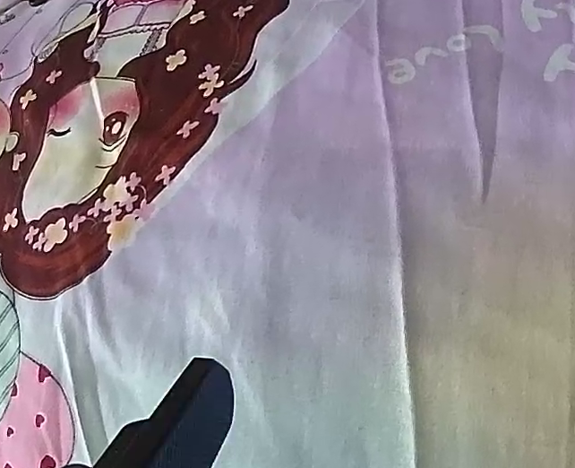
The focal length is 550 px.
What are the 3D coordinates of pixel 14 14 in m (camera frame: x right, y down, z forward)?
(-0.221, -0.160, 0.366)

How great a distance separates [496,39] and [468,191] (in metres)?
0.077

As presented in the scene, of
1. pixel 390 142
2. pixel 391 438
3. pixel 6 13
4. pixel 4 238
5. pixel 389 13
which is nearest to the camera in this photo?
pixel 391 438

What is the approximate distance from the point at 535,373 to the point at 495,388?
1.3 cm

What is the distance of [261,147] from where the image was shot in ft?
0.756

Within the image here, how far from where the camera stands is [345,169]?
0.691 ft

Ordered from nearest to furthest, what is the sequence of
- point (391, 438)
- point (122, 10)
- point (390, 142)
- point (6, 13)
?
1. point (391, 438)
2. point (390, 142)
3. point (122, 10)
4. point (6, 13)

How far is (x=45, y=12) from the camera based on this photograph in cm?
35.6

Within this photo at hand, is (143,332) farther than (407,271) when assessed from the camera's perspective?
Yes

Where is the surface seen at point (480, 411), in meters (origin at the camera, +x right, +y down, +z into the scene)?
(0.057, 0.056, 0.157)

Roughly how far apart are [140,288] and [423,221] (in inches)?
4.64

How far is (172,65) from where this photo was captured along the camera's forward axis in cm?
27.8

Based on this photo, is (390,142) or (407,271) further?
(390,142)

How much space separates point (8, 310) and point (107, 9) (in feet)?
0.644

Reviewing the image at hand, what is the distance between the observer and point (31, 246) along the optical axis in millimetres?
263

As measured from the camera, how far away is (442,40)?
0.732ft

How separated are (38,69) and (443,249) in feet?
0.923

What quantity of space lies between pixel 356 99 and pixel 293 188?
47 millimetres

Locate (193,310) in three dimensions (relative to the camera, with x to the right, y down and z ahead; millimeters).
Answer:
(-37, 29, 210)

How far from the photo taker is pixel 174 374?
20.2cm

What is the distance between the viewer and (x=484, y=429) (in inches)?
6.06

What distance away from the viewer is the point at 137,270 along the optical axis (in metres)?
0.228

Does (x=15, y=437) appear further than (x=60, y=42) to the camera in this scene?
No
